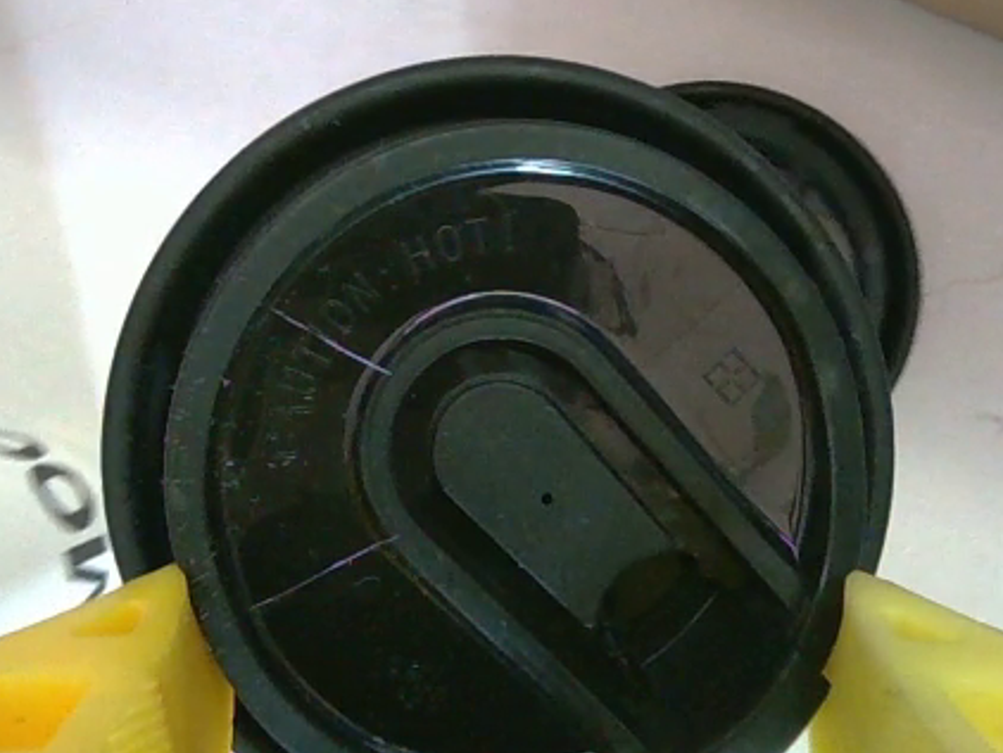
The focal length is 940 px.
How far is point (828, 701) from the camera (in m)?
0.086
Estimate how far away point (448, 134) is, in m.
0.090
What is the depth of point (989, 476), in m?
0.208
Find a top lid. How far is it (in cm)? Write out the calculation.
Location: (500, 431)
Endpoints: (105, 453), (890, 453)
Apparent span = 890 - 105 = 785 px
True span ~ 8.0 cm
Depth = focal length * true span / apparent span = 940 * 8.0 / 785 = 9.6 cm
